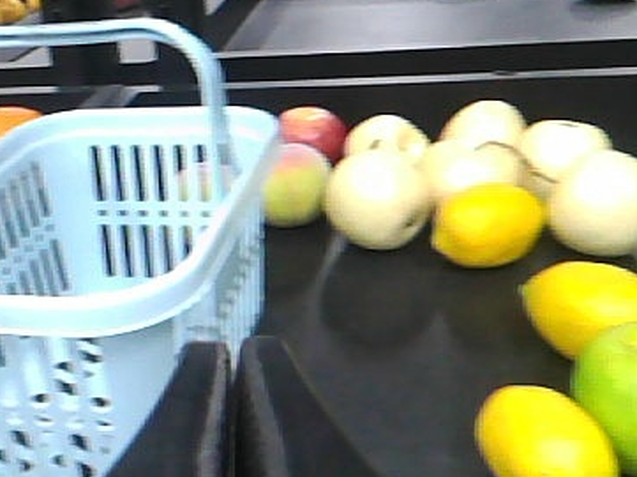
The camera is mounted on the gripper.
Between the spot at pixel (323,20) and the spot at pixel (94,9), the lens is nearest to the spot at pixel (94,9).
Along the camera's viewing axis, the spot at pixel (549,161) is 75.4 cm out.
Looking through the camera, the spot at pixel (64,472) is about 45.7 cm away.
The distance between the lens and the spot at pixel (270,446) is 9.0 cm.
